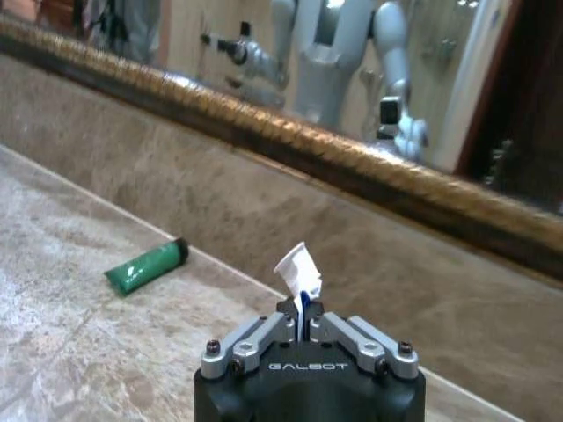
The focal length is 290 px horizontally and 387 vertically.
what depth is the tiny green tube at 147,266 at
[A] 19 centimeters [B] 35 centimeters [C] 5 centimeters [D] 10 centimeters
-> [B]
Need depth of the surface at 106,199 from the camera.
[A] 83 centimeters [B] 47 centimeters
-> [B]
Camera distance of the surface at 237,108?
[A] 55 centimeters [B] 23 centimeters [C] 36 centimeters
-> [C]
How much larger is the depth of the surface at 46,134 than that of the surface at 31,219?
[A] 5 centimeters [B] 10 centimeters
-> [B]
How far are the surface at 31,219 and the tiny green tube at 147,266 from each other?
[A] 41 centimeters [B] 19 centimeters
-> [B]
